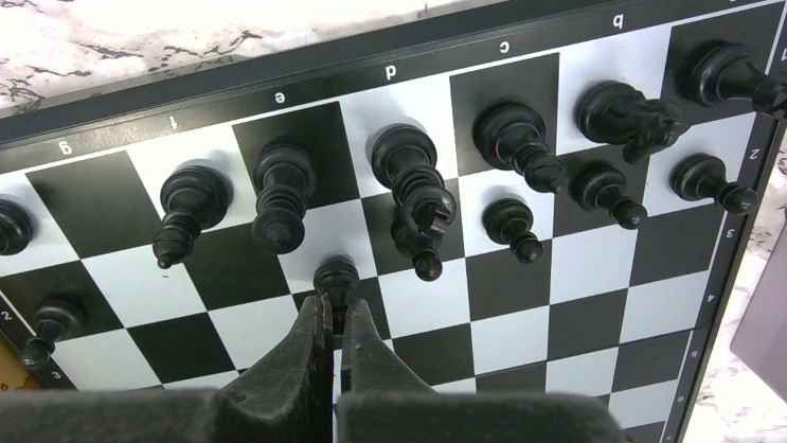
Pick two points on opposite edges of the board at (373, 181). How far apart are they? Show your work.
Physical span ≈ 25.1 cm
Edge pixels: (5, 118), (744, 245)
Apparent span = √((744 − 5)² + (245 − 118)²) = 750 px
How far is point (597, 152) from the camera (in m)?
0.14
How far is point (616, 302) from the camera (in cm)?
18.3
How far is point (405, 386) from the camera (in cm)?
8.0
